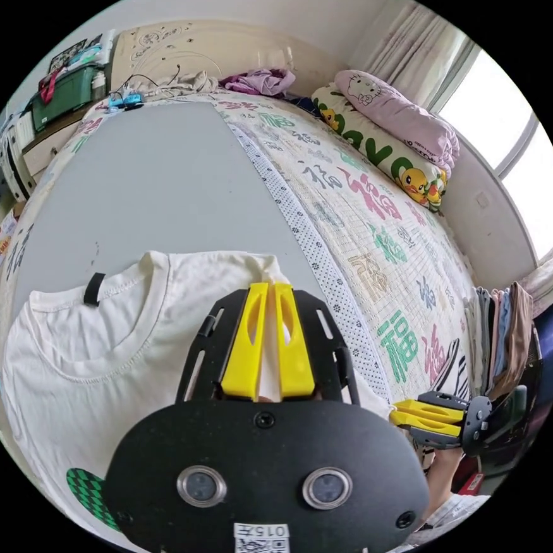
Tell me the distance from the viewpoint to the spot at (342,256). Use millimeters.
approx. 320 millimeters
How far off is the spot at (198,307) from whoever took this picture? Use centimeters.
approx. 18.6 centimeters
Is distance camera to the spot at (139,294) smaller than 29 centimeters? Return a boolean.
true
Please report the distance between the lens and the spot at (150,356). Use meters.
approx. 0.145 meters
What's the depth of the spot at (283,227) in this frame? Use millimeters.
approx. 299 millimeters
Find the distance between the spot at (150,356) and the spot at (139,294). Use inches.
approx. 2.9 inches
